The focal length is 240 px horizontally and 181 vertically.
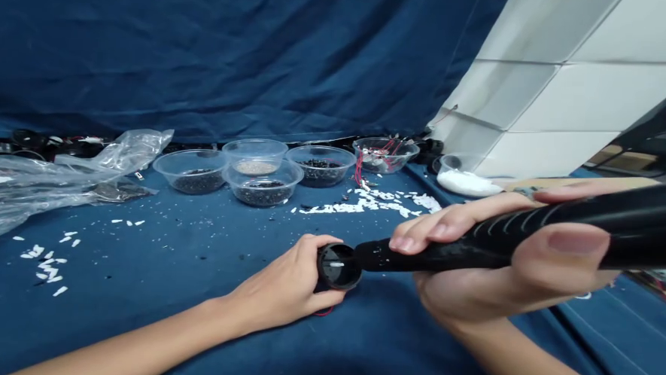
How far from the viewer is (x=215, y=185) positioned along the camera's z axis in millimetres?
429

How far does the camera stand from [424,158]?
25.66 inches

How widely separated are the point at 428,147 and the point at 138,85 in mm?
676

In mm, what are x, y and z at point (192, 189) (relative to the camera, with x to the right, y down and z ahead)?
(-262, 2, 404)

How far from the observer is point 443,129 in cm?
69.7

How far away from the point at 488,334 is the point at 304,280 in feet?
0.419

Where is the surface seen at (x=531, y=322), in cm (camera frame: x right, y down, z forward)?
(20.4, 19.0, 28.0)

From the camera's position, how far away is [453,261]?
15.2 cm

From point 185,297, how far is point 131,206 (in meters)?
0.253

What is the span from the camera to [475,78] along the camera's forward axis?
0.606 metres

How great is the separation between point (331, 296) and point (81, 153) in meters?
0.610

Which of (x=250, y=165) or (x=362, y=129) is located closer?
(x=250, y=165)

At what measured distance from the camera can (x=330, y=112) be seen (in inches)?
22.95

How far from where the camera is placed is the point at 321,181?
1.576ft

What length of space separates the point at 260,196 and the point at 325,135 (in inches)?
11.51

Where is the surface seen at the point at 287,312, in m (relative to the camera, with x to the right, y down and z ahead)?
(-0.039, 0.147, 0.190)

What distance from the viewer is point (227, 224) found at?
1.112 ft

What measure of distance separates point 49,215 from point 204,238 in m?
0.279

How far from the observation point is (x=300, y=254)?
21.7 cm
